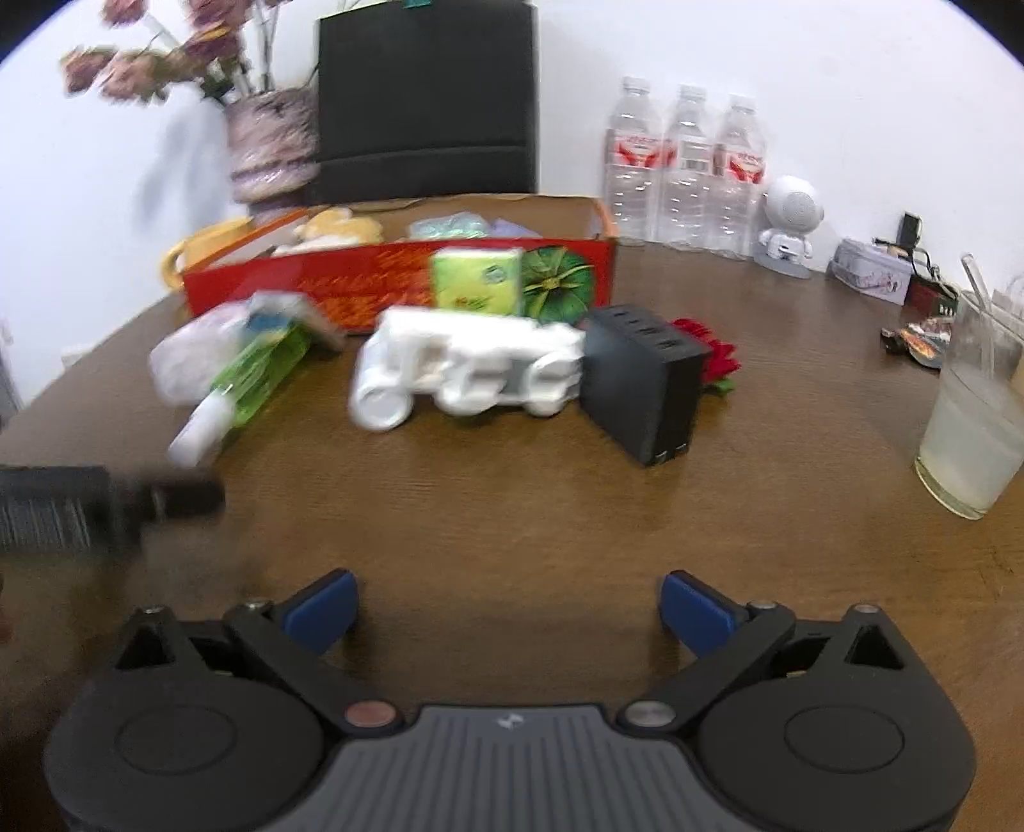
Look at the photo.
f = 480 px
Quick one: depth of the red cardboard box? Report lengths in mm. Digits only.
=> 283
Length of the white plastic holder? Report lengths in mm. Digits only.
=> 113
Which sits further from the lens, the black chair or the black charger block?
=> black chair
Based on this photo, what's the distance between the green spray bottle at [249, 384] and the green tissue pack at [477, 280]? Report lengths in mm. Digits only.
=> 141
